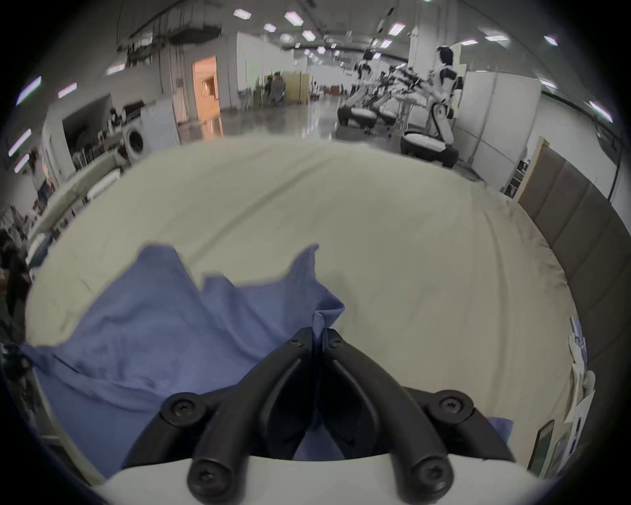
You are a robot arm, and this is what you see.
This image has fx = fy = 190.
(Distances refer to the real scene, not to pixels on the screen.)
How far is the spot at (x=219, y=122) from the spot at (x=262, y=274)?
about 567.8 cm

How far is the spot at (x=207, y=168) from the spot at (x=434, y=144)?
about 225.1 cm

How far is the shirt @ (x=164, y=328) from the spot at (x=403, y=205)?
about 43.7 cm

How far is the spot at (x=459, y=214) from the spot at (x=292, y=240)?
about 39.9 cm

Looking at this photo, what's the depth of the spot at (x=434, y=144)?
about 160.4 cm

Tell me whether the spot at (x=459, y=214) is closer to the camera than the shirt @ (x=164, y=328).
no

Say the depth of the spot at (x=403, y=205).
about 35.3 cm

